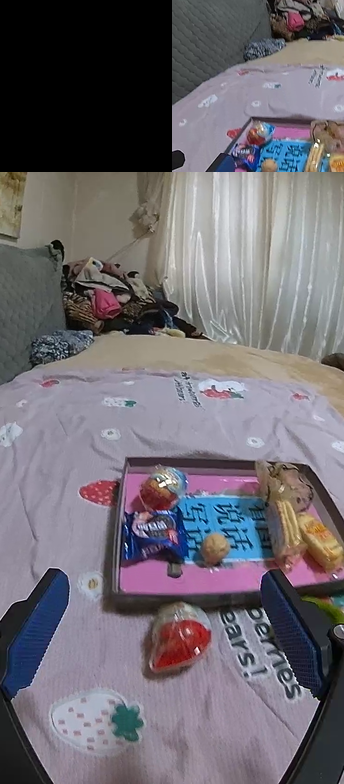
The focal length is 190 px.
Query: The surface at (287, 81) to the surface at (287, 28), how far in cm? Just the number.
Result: 113.6
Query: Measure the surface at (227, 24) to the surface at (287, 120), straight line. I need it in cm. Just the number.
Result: 96.5
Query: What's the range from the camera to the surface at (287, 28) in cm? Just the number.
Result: 177.1
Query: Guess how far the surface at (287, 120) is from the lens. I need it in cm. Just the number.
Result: 49.8
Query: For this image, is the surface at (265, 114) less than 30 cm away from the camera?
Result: No
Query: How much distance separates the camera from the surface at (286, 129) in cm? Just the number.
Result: 49.4
